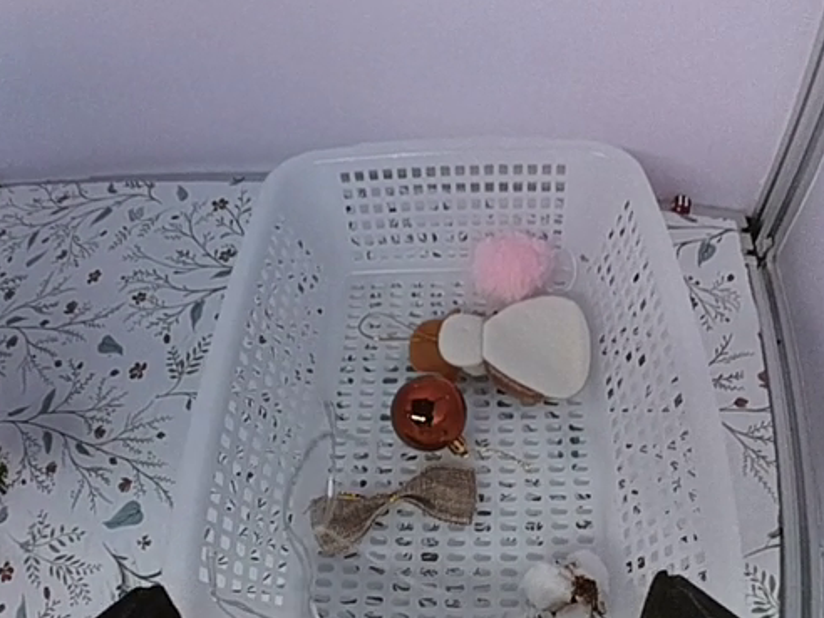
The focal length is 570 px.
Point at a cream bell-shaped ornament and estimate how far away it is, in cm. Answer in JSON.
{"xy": [535, 347], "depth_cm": 37.6}
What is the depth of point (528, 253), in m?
0.392
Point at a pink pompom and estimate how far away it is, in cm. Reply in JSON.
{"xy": [511, 267], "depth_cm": 39.2}
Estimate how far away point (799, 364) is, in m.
0.398
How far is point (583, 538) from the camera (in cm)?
31.9
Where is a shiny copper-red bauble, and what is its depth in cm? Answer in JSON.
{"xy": [429, 411], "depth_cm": 34.0}
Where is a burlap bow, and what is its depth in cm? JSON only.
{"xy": [441, 494], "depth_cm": 34.3}
